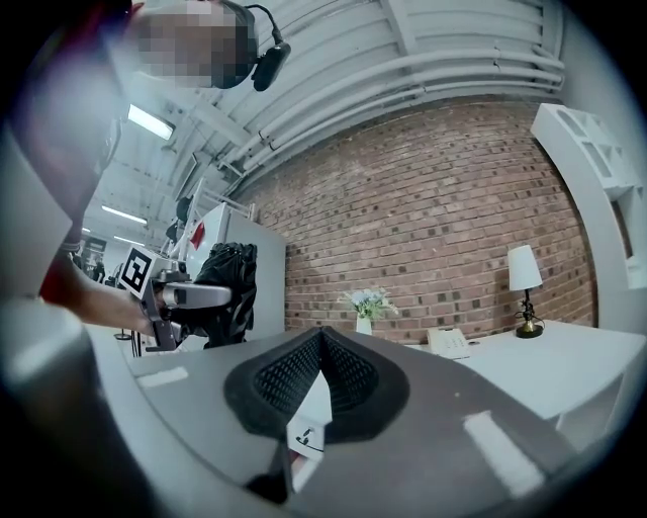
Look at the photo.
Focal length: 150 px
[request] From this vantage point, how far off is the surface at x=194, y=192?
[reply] 1.946 meters
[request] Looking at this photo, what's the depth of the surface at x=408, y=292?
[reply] 0.747 meters
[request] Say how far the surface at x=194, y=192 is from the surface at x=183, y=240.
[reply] 1.745 meters
